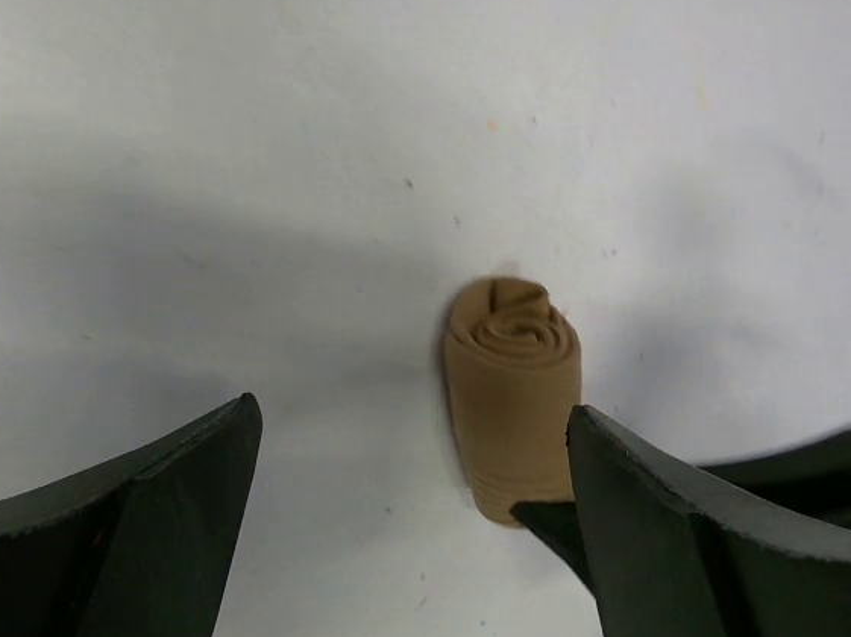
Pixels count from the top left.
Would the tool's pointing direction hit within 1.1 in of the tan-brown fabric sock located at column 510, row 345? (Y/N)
N.

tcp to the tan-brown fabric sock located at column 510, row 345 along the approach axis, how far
Approx. 0.06 m.

